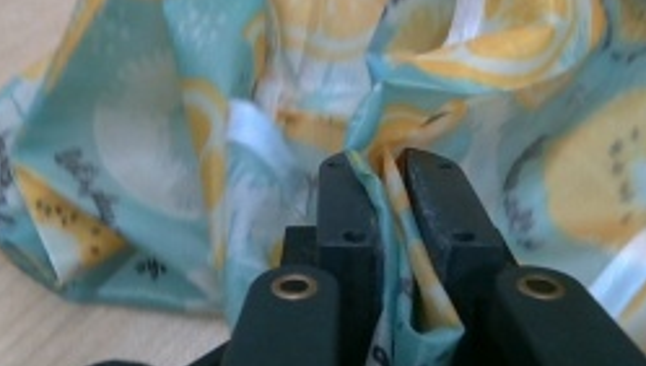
Looking at the spot at pixel (621, 195) and the spot at pixel (14, 297), the one further back is the spot at pixel (14, 297).
Seen from the camera, the spot at pixel (265, 312) lies at a depth of 7 centimetres.
Seen from the camera, the spot at pixel (3, 310) lies at a depth of 14 centimetres.
The range from the camera to the spot at pixel (195, 320) is 12 centimetres.
The estimated distance from the spot at pixel (3, 310) to the spot at pixel (105, 333) is 3 centimetres.
The range from the camera to the spot at pixel (105, 333) is 13 centimetres.
